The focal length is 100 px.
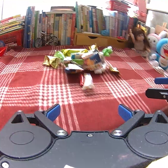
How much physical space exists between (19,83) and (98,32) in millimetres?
664

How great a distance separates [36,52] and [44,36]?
170mm

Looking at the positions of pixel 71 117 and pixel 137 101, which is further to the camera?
pixel 137 101

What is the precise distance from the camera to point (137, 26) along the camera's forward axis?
631 millimetres

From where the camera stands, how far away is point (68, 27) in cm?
58.0

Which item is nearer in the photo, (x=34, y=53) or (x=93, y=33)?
(x=34, y=53)

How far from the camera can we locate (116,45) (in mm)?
706

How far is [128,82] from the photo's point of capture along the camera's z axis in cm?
33.4

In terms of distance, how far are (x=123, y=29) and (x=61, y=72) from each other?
0.68 metres

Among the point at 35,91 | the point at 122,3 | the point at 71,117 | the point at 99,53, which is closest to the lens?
the point at 71,117

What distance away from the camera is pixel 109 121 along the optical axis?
0.666 feet

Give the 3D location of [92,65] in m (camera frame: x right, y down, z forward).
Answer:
(0.031, -0.066, 0.337)

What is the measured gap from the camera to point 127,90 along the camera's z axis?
29.5 centimetres

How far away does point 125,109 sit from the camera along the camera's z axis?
0.381ft

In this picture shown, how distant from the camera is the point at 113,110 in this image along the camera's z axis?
22.8cm

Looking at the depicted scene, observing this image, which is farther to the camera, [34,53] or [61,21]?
[61,21]

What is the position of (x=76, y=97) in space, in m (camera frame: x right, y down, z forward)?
(-0.020, 0.035, 0.250)

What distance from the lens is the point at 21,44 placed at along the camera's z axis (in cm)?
51.1

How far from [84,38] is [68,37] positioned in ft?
0.37

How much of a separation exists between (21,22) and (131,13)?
0.94 meters

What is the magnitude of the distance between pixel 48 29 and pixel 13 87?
495mm

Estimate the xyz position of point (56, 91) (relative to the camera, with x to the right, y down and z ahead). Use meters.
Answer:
(-0.076, 0.021, 0.258)

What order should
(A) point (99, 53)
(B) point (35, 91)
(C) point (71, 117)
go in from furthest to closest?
(A) point (99, 53), (B) point (35, 91), (C) point (71, 117)
